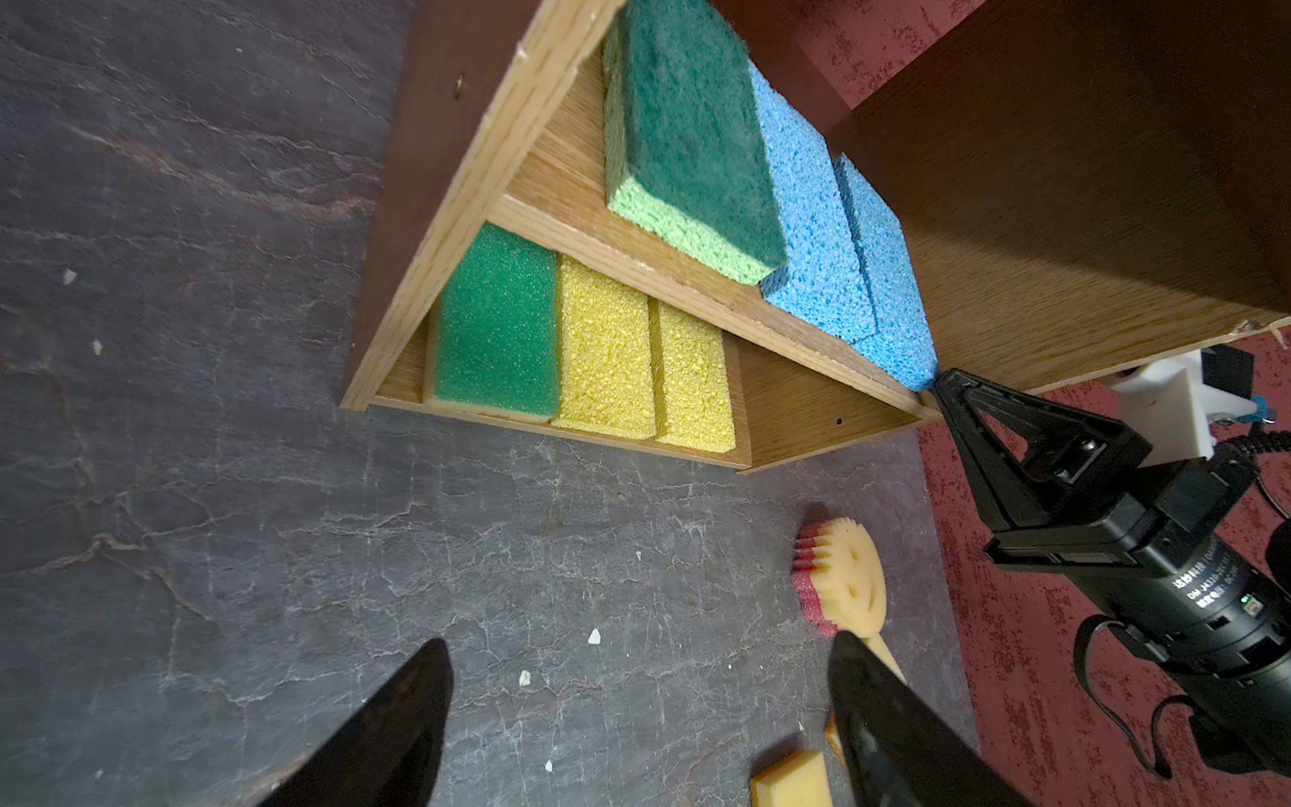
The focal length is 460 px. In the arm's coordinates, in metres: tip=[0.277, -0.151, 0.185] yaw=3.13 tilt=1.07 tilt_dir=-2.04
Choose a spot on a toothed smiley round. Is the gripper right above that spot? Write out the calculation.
Toothed smiley round: at (849, 581)
Spot straight below the gripper: (398, 646)
Error right in the picture ≈ 0.366 m
Error up in the picture ≈ 0.043 m
Picture right, in the arm's axes = (cos(yaw), sin(yaw)) = (cos(3.13), sin(3.13)) = (-1.000, 0.012)
Picture up, in the arm's axes = (-sin(yaw), cos(yaw)) = (-0.012, -1.000)
Move = error right * picture right + error up * picture up = 0.366 * (-1.000, 0.012) + 0.043 * (-0.012, -1.000) = (-0.367, -0.039) m
New position = tip + move = (0.277, -0.151) + (-0.367, -0.039) = (-0.090, -0.190) m
Distance to move = sqrt((-0.367)^2 + (-0.039)^2) = 0.369 m
Lined up (within 0.02 m)? 0.369 >= 0.02, so no
